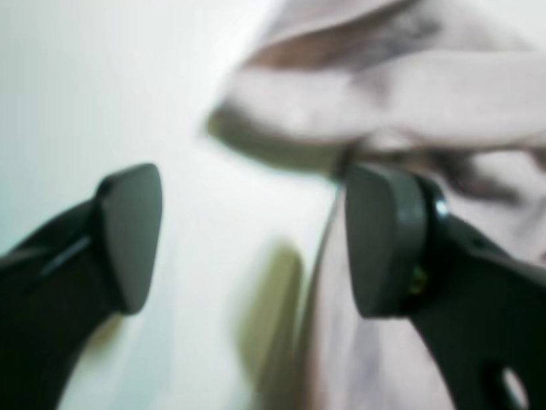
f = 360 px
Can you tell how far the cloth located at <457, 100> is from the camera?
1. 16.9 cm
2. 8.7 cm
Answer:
1.
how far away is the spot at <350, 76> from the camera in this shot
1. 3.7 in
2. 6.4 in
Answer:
2.
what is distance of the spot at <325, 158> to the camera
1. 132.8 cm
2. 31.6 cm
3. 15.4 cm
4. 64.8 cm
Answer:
3.
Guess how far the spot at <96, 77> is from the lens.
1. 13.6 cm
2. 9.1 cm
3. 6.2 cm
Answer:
1.
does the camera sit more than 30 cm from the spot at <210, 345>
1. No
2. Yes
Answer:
1.
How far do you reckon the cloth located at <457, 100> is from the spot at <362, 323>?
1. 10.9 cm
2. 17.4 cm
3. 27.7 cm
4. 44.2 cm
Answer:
1.
